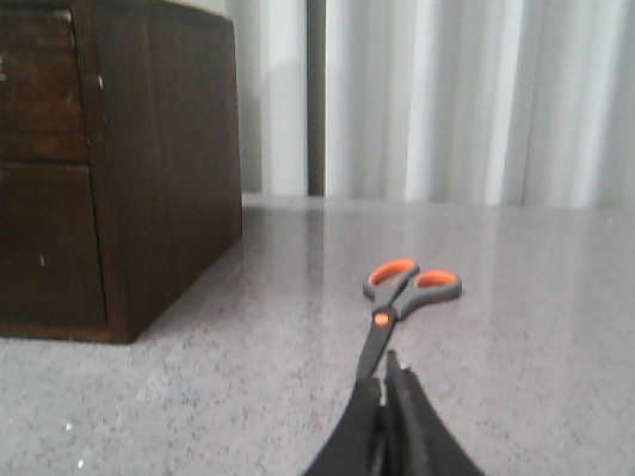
<question>What is the forward (approach-axis) distance from the jaw tips to the scissors at (401,298)?
[a] 31 cm
[b] 262 cm
[c] 129 cm
[d] 64 cm</question>
<answer>a</answer>
<question>Which direction, left or right, aligns the end effector with the scissors at (401,298)?
[a] right
[b] left</question>
<answer>a</answer>
